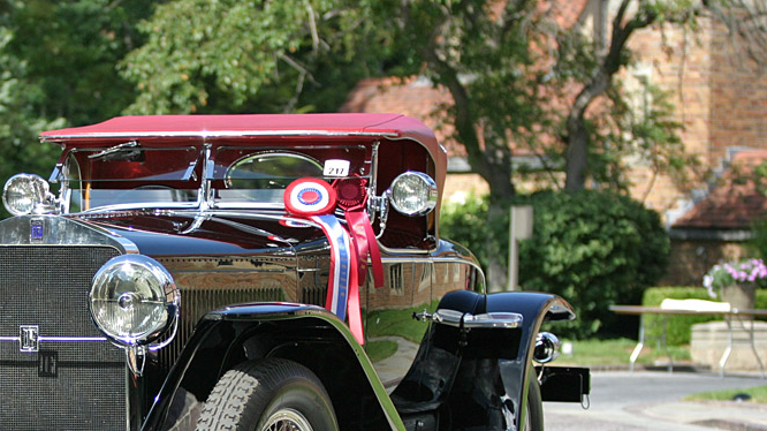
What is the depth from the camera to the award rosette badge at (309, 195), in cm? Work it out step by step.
Edge pixels: (283, 197), (336, 197)
Real span parallel to the image plane ≈ 25.0 cm
Apparent span = 336 - 283 = 53 px
Focal length ≈ 1610 px
Distance from the camera = focal length × real span / apparent span = 1610 × 25.0 / 53 = 759.4 cm
